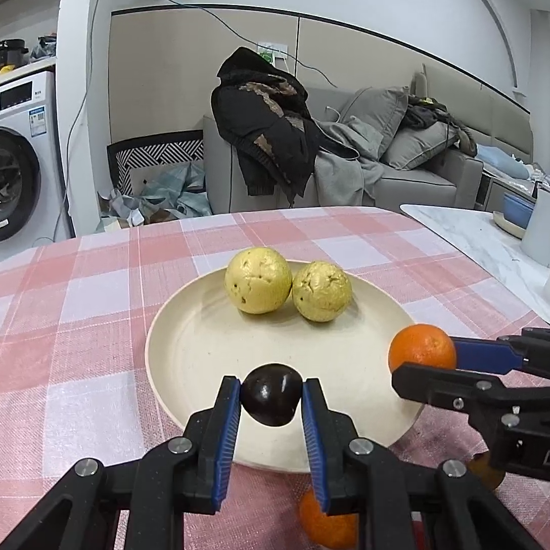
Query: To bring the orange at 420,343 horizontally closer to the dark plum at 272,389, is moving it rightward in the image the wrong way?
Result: yes
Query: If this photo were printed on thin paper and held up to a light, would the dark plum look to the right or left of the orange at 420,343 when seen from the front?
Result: left
